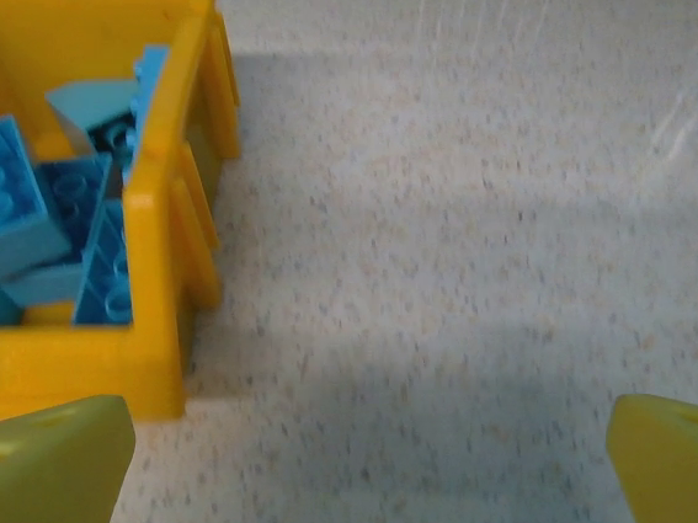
How much approach distance remains between the fingertips and the yellow bin at pixel (41, 33)? Give it in millimetres. No need to be exact. -> 168 mm
Specify the displacement of the fingertips to the blue brick at pixel (12, 229), resolved along the gripper's left-right, up-down and forward-back axes. Give it in millimetres. No need to be exact. -> 117 mm left / 6 mm up / 74 mm forward
To get my fingers lined up with the yellow bin at pixel (41, 33), which way and how far do I move sideways? Give it in millimetres. No need to be exact. -> 148 mm left
How much higher or lower than the tool line is the yellow bin at pixel (41, 33), as seen by the wrist camera? Give it in millimetres. No need to be exact. -> 61 mm up
